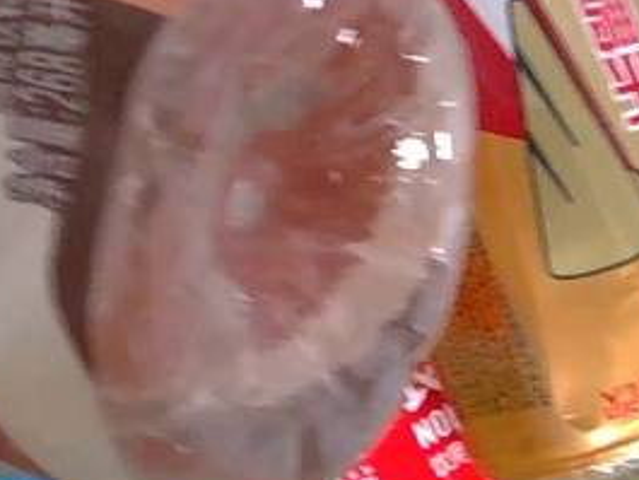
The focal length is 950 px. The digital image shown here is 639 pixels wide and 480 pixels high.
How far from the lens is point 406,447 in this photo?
206 millimetres

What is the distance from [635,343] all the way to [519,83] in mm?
51

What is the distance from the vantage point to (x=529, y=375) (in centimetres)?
17.8

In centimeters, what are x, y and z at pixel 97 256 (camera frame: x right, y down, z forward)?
(-1.8, 0.1, 7.8)

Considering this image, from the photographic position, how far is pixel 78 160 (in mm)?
78

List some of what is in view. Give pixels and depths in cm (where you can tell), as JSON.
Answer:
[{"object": "red-gold bottle", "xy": [575, 112], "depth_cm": 17.0}, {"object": "pink bottle", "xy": [129, 184]}]

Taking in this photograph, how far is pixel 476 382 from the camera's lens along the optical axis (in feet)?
0.614

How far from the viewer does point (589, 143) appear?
0.560 feet

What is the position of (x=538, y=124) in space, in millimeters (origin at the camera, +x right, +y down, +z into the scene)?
(39, -21, 170)

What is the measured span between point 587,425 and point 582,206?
4.0cm

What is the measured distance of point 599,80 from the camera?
172 millimetres

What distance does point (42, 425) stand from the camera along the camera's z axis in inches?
3.27

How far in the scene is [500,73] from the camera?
0.555 feet
